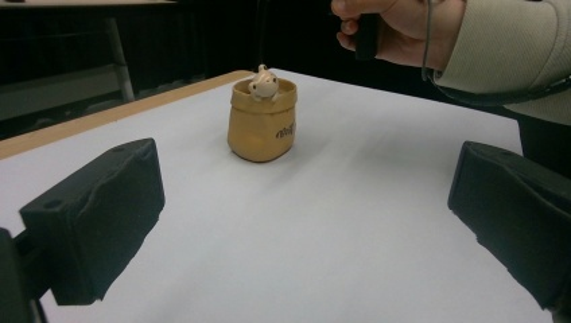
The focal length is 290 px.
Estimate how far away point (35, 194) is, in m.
0.276
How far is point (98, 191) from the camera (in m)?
0.063
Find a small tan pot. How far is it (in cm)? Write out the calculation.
Pixel: (263, 119)
Edge pixels: (230, 118), (294, 121)
Size in pixels = √((294 − 230)² + (121 − 118)²) = 64 px
Real size ≈ 7.4 cm
Depth = focal length × real size ÷ size in pixels = 290 × 7.4 ÷ 64 = 33.5 cm
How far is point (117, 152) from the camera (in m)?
0.077
